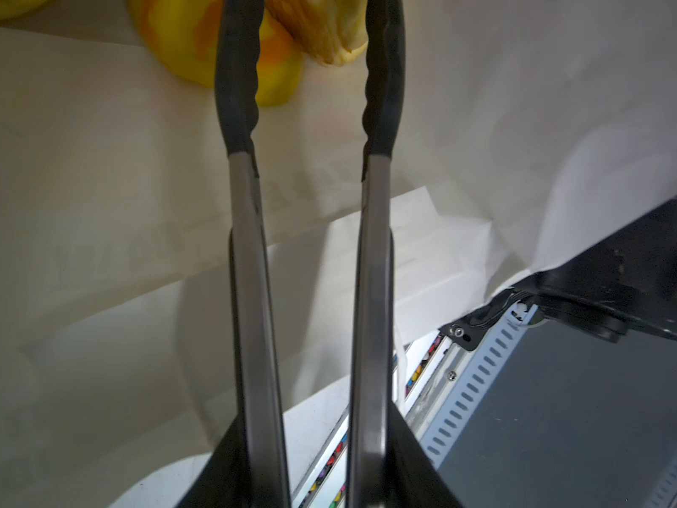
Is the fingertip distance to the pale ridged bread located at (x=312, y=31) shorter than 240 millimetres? yep
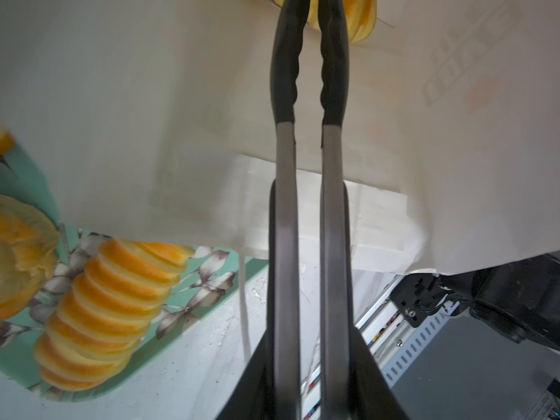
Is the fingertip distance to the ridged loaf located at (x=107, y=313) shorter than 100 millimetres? nope
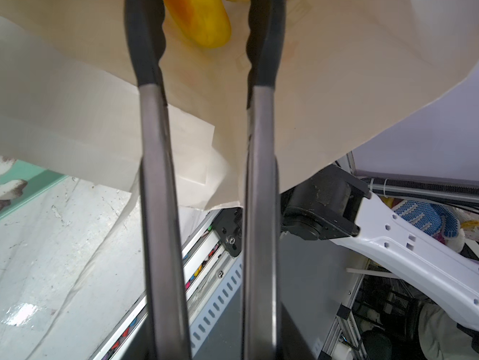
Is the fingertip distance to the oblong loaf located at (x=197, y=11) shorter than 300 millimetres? yep
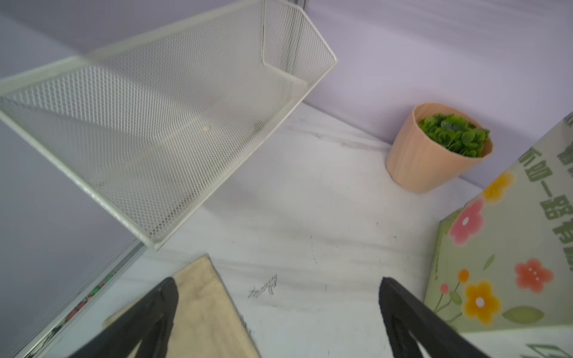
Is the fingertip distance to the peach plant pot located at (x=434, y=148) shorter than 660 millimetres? yep
